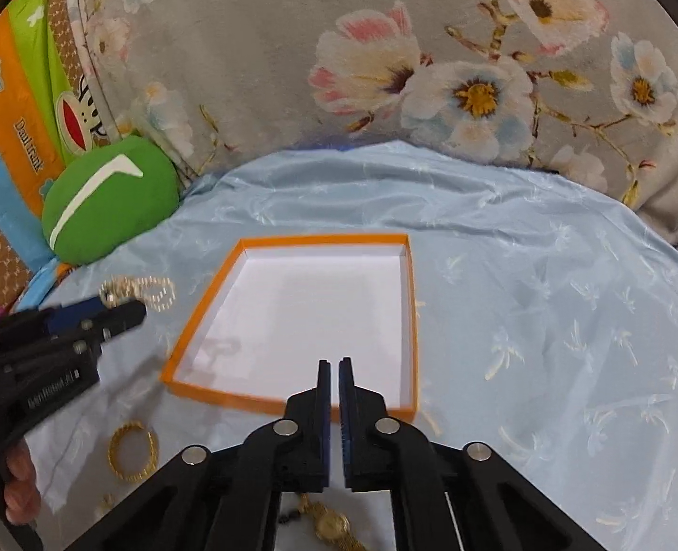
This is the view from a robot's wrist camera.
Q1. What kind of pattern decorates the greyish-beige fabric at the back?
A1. It has large painted-looking flowers with branches and leaves.

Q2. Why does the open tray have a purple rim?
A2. The tray's rim is actually orange, not purple.

Q3. Has the surface at (321, 181) got more than 0.25 metres of space between it and the camera? (yes/no)
A3. yes

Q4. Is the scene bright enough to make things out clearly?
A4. Yes, the lighting is fairly even and the main objects are easy to make out, though the image looks a little soft.

Q5. What's the z-distance of the gold watch at (341, 533) from the camera? No need to be exact. Answer in a sentence.
A5. The depth of the gold watch at (341, 533) is 0.13 metres.

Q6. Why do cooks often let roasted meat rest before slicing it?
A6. Resting helps the meat hold on to its juices when it is cut.

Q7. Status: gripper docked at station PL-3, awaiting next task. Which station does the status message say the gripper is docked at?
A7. Station PL-3.

Q8. Give the 3D distance separating the green round cushion at (109, 199) and the gold watch at (341, 533). No need to be exact. Answer in a sentence.
A8. The gold watch at (341, 533) lies at a distance from the green round cushion at (109, 199) of about 0.66 metres.

Q9. Let me know the depth of the green round cushion at (109, 199). No need to be exact. Answer in a sentence.
A9. The estimated depth of the green round cushion at (109, 199) from the camera is 0.46 metres.

